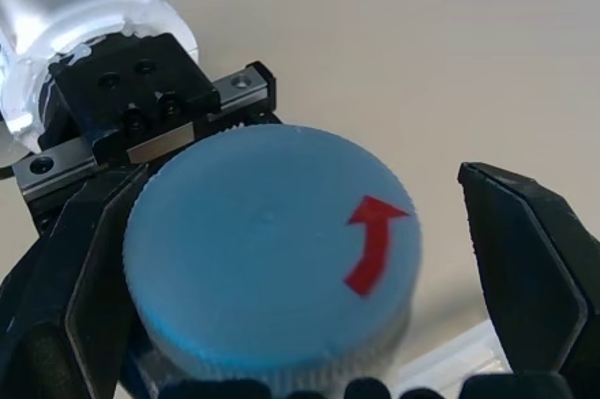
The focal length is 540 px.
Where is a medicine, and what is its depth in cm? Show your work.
Location: (274, 238)
Edges: (127, 230), (414, 285)
Size in the image = sqrt((414 - 127)**2 + (285 - 230)**2) = 292 px
Actual size ~ 5.3 cm
Distance = focal length * actual size / size in the image = 540 * 5.3 / 292 = 9.8 cm
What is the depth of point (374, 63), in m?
0.433
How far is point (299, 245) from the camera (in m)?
0.094
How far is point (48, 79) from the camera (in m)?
0.169
